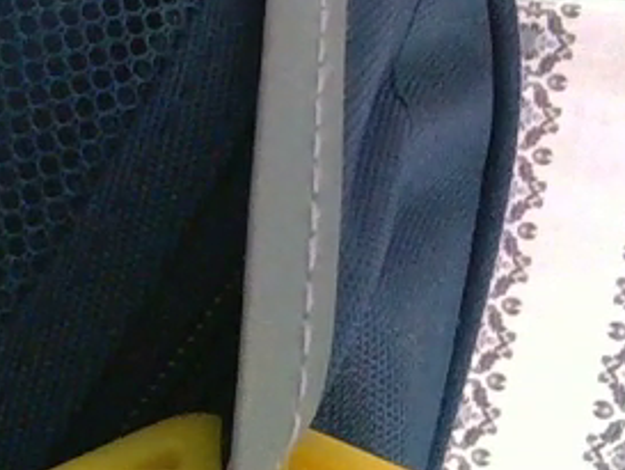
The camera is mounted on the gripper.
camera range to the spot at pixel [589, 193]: 28.2in
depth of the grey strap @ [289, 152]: 3.3in
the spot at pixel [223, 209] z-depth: 3.9in
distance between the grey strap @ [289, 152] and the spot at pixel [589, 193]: 26.3in
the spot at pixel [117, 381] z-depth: 3.8in
